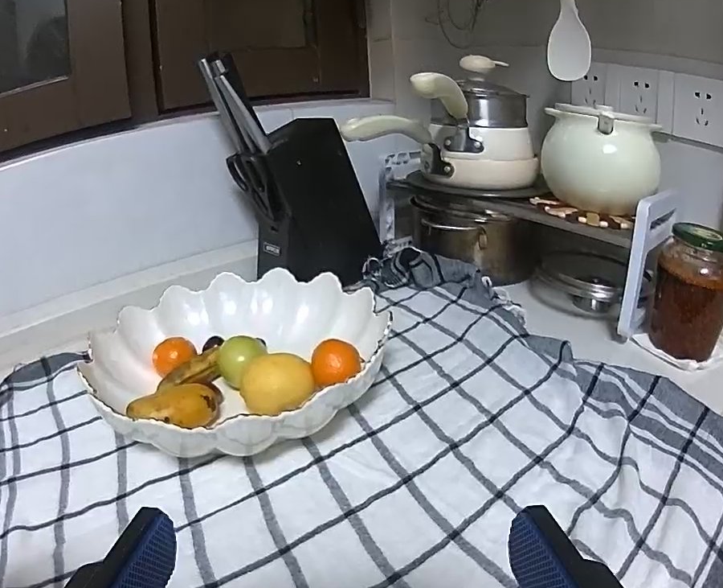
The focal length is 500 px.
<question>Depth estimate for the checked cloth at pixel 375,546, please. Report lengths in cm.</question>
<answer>28.9 cm</answer>
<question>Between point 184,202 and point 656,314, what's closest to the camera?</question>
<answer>point 656,314</answer>
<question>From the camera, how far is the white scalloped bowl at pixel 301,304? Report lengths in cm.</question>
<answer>54.0 cm</answer>
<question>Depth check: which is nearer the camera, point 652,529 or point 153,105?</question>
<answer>point 652,529</answer>
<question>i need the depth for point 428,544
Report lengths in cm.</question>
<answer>28.8 cm</answer>
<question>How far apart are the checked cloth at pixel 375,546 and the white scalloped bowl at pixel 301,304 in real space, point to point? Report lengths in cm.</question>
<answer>30.1 cm</answer>
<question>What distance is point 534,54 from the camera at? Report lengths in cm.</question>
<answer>68.3 cm</answer>
